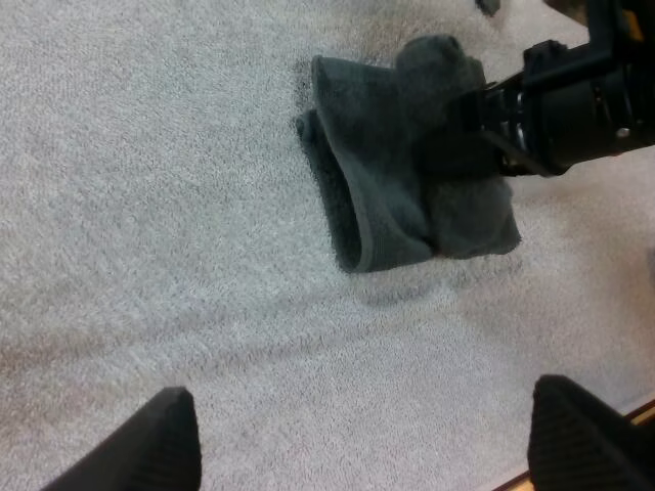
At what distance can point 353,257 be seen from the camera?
16.18 inches

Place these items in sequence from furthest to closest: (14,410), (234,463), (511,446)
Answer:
(511,446) > (234,463) > (14,410)

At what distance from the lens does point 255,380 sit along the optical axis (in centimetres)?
36.8

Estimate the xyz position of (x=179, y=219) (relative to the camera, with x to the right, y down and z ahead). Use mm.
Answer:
(-93, -22, 360)

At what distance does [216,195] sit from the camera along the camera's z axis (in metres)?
0.37

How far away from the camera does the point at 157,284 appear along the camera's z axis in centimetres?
34.7

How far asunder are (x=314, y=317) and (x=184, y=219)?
0.10m

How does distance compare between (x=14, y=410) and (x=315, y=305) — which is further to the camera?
(x=315, y=305)

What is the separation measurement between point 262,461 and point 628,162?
17.28 inches

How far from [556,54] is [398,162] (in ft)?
0.43

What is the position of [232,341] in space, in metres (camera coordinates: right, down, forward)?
(-0.063, 0.049, 0.364)

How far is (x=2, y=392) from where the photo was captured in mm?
302

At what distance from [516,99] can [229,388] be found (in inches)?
8.78

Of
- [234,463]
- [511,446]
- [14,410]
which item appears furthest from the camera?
[511,446]

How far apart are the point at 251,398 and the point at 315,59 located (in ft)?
0.73

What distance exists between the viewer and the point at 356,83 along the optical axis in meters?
0.42

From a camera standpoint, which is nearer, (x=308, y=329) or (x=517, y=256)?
(x=308, y=329)

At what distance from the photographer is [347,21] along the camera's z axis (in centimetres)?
44.3

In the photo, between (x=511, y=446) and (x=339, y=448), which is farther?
(x=511, y=446)

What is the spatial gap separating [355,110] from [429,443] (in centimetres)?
22.8

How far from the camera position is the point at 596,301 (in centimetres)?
53.2

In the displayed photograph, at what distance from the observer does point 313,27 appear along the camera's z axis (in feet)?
1.40

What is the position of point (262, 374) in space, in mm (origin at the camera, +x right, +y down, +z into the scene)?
(-47, 70, 370)
